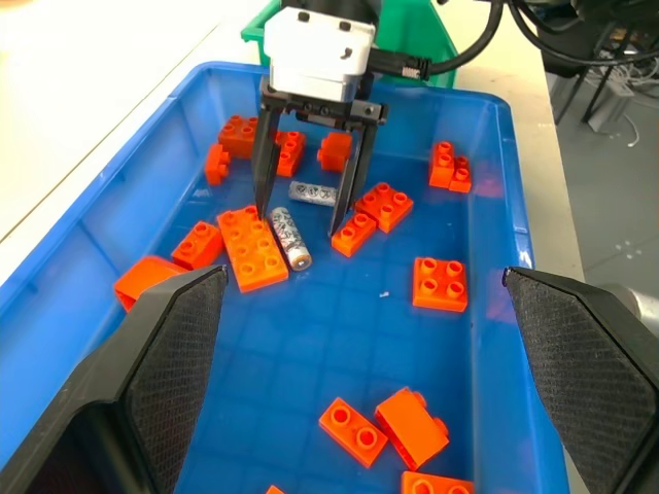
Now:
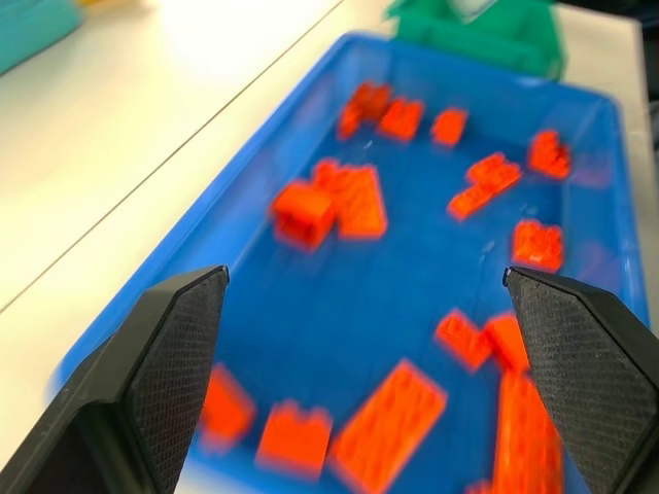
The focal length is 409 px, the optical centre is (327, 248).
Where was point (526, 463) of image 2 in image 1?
out of view
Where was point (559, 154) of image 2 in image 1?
[459, 166]
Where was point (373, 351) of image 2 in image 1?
[238, 464]
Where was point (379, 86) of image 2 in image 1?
[249, 119]
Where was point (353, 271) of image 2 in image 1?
[217, 354]
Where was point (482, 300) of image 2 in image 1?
[378, 363]
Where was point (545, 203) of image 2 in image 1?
[448, 225]
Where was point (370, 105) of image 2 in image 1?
[241, 141]
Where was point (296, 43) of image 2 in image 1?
[170, 81]
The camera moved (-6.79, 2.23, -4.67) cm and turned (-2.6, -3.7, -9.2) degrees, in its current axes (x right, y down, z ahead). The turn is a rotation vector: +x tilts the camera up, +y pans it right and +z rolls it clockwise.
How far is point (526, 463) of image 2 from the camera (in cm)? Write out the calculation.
Match in image 1: out of view, so can't triangulate
Estimated depth ≈ 18.9 cm
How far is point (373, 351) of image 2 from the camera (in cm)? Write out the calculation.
Match in image 1: (238, 464)
Lens distortion: small
Without the rotation = (238, 464) rotated by (2.6, 3.7, 9.2) degrees = (236, 424)
Disparity in x = 236 - 373 = -137 px
Pixels from centre = 236 - 327 = -91 px
Depth = (focal length × move right - pixels from centre × move ahead) / disparity = (409 × (-6.79) - (-91) × (-4.67)) / (-137) = (-2777.11 - 424.97) / (-137) = -3202.08 / (-137) = 23.4 cm
